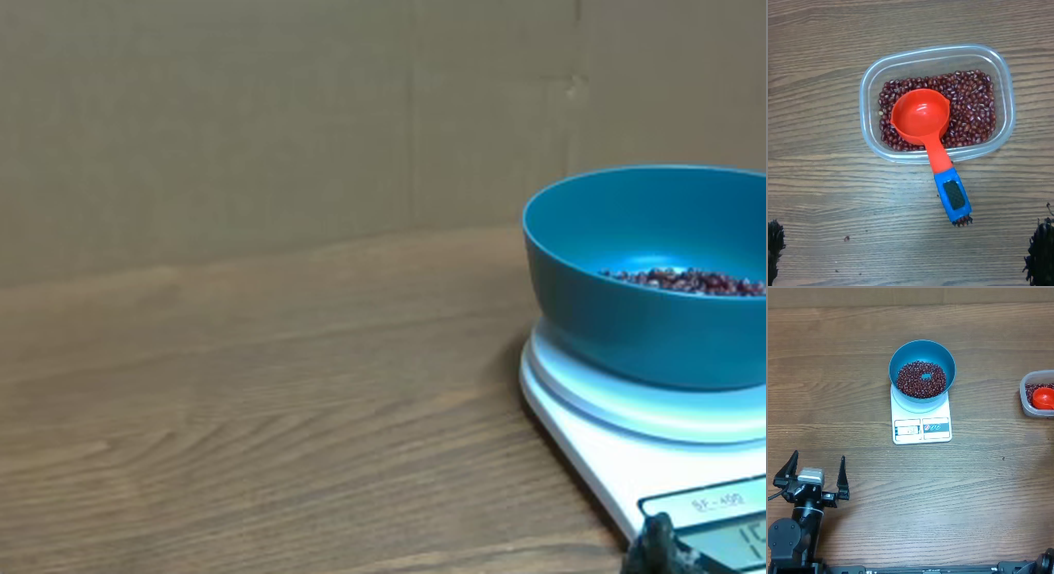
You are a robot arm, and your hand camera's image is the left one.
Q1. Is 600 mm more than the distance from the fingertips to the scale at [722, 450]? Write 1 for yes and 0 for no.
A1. 1

